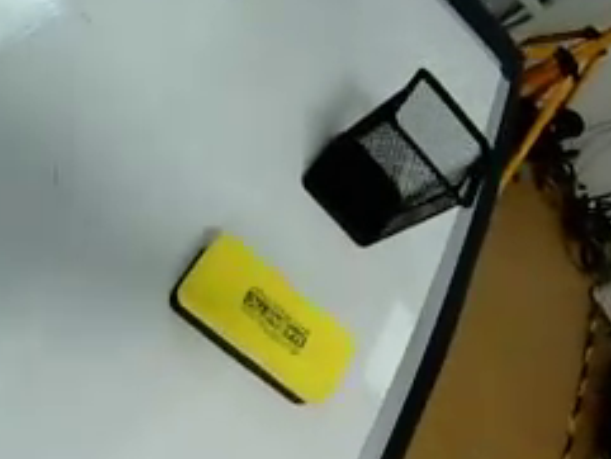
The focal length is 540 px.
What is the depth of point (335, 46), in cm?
44.3
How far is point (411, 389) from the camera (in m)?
0.384
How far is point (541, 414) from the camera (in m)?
1.727
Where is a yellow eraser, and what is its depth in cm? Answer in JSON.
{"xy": [229, 292], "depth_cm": 29.7}
